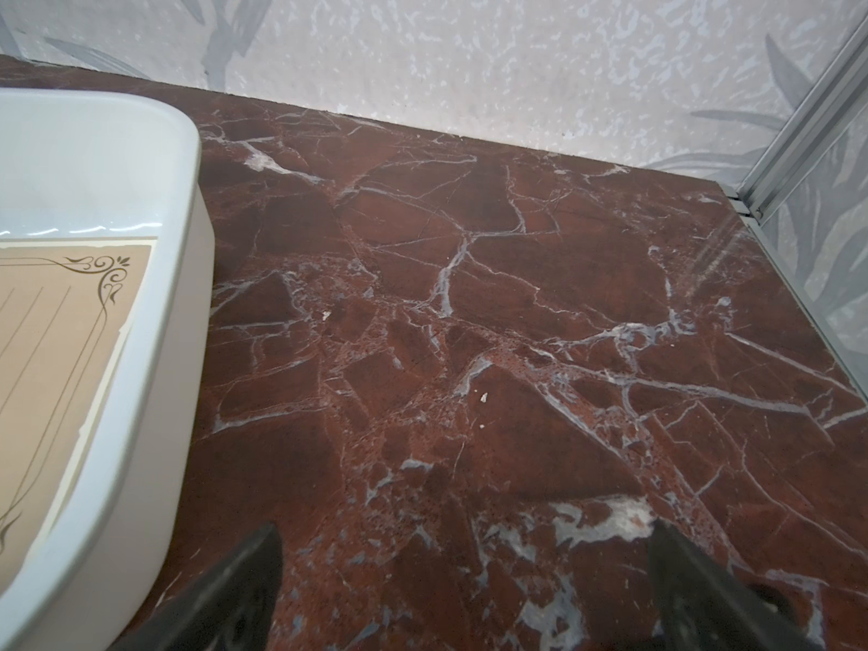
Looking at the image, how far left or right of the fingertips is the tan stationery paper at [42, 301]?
left 21.8 centimetres
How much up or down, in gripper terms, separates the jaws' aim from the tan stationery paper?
up 1.5 centimetres
